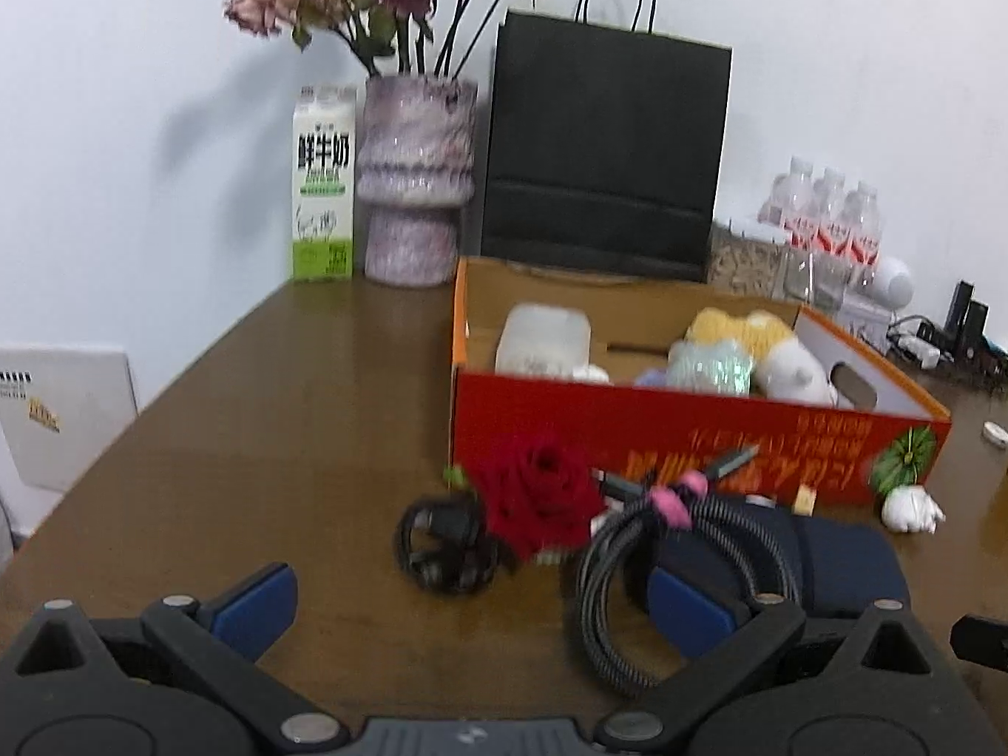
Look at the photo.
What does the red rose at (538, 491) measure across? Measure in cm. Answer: 4.7cm
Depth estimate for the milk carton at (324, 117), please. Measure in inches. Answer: 21.1in
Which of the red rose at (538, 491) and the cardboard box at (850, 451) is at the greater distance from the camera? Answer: The cardboard box
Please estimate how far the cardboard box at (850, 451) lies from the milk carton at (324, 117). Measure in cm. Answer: 59.7cm
